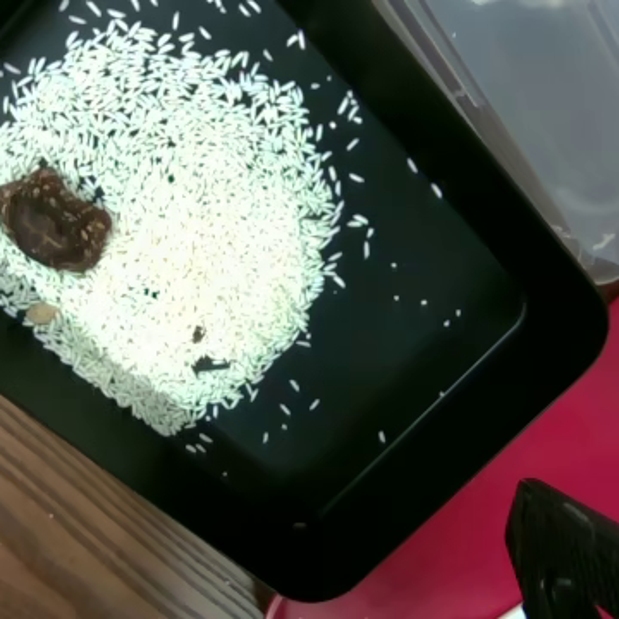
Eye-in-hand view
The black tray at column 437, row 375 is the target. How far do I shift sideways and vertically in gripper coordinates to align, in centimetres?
9.5 cm to the right; 7.4 cm down
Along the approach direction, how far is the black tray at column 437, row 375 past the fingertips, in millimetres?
158 mm
